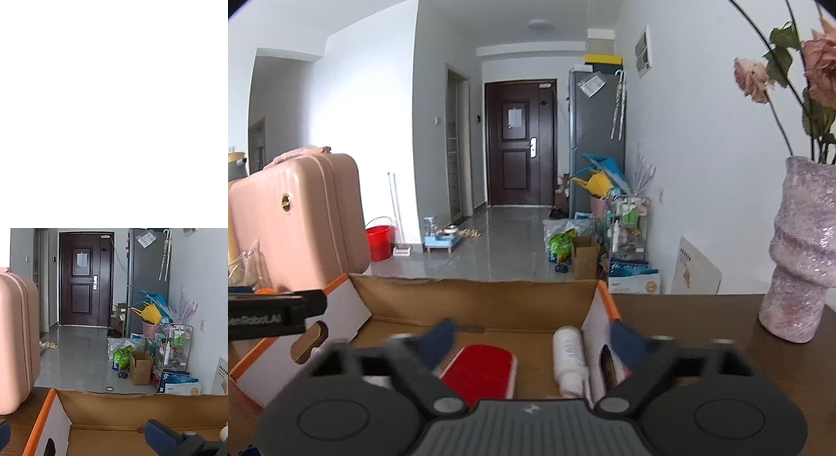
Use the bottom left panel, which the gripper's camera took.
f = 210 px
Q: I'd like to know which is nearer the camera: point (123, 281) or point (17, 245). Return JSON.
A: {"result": "point (17, 245)"}
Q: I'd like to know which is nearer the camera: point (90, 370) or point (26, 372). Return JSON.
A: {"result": "point (26, 372)"}
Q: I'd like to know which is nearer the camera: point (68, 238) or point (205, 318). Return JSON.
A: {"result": "point (205, 318)"}
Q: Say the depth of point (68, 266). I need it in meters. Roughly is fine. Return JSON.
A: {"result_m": 4.4}
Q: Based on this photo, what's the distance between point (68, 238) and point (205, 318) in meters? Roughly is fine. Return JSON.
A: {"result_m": 3.7}
